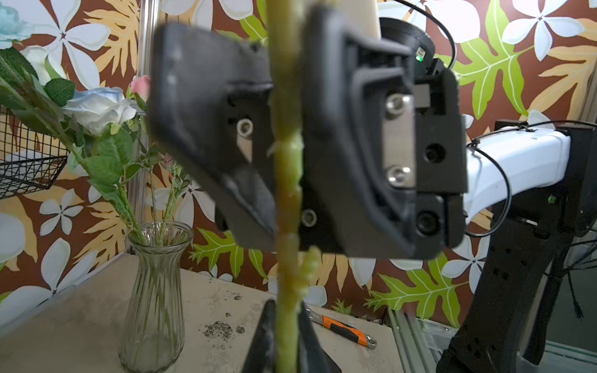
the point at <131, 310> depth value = 17 inches
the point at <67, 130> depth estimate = 12 inches
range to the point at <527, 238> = 14 inches
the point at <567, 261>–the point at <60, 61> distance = 43 inches
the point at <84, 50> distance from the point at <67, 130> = 14 inches
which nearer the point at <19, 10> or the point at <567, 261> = the point at <19, 10>
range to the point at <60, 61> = 19 inches
